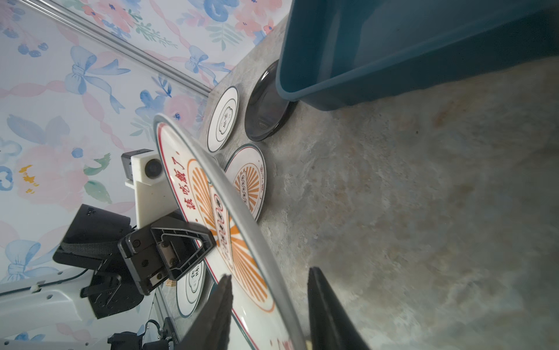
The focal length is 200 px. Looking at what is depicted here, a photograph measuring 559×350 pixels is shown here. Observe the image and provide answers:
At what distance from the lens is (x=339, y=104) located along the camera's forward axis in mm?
226

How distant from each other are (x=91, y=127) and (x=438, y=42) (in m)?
0.844

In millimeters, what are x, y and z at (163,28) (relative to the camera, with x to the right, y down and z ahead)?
(-305, -402, 575)

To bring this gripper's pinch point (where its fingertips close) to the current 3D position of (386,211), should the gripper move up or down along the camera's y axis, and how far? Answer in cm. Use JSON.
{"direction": "up", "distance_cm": 1.9}

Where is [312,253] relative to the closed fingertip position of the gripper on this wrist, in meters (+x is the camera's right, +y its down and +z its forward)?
(0.054, 0.037, 0.141)

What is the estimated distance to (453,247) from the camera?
14.3 cm

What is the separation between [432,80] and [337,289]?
7.75 inches

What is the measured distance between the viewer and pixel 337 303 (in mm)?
74

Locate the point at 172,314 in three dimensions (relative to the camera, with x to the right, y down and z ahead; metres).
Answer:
(-0.266, 0.367, 0.552)

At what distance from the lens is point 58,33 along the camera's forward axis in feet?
1.943

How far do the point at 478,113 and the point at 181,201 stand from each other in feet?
0.857

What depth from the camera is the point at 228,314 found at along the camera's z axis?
85 mm

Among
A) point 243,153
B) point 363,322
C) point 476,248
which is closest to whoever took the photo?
point 476,248

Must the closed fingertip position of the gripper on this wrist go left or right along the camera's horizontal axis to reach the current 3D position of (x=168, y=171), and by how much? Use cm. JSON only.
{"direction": "left", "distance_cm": 9.2}

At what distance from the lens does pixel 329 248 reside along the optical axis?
0.220 m

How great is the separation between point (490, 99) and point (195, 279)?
0.547 metres

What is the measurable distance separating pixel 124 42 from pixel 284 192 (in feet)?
2.506

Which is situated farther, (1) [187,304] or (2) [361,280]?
(1) [187,304]

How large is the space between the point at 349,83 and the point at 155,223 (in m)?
0.234

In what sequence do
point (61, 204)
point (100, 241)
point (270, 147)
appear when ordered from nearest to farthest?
point (100, 241) → point (270, 147) → point (61, 204)

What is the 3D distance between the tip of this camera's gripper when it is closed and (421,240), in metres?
0.139

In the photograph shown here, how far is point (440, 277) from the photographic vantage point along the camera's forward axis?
0.475 ft

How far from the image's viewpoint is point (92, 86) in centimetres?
63.5

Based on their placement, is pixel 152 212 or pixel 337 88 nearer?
pixel 337 88

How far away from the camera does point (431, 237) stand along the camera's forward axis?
15.4 centimetres

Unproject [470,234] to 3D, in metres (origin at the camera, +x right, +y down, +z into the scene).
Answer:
(0.143, 0.039, 0.138)

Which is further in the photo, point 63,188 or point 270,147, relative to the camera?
point 63,188
